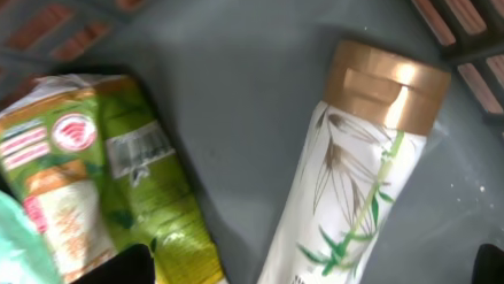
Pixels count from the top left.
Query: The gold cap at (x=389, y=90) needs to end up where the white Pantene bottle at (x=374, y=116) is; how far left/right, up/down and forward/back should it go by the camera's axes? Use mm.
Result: left by 5, down by 9 and forward by 2
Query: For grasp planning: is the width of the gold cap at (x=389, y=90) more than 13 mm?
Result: Yes.
